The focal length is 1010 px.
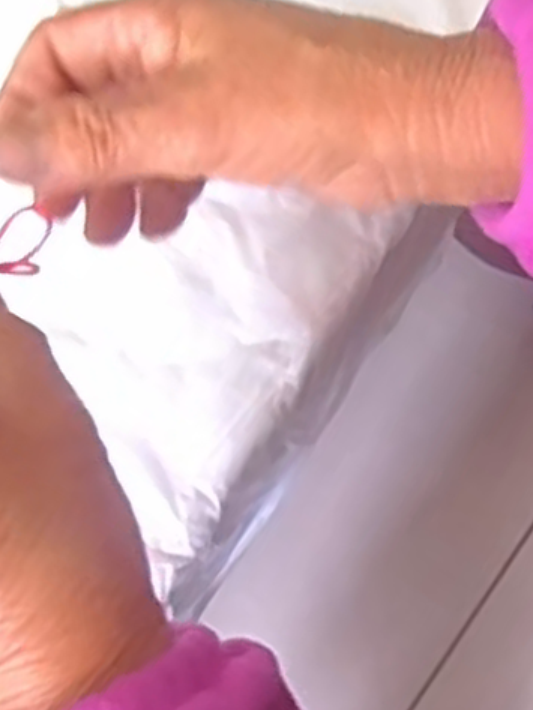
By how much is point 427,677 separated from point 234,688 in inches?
21.29

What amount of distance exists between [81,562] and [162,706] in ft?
0.122

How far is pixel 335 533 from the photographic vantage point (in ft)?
2.517

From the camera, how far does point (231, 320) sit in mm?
382

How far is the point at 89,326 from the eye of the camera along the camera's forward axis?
1.278 ft

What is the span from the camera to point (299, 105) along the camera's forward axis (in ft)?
0.828

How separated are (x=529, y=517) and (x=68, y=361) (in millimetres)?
489

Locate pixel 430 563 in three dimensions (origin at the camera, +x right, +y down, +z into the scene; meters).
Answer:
(0.124, 0.156, 0.767)

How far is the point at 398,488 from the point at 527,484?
10.0 centimetres

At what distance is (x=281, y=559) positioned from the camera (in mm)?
760

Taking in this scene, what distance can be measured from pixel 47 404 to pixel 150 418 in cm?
12.2

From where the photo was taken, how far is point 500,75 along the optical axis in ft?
0.828

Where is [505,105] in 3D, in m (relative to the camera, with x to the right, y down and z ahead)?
(0.061, -0.063, 0.251)

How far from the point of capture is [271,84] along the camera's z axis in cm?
25.3

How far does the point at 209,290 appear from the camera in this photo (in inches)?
15.12

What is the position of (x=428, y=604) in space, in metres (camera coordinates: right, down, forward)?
(0.121, 0.185, 0.760)

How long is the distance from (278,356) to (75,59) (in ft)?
0.451

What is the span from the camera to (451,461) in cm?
78.1
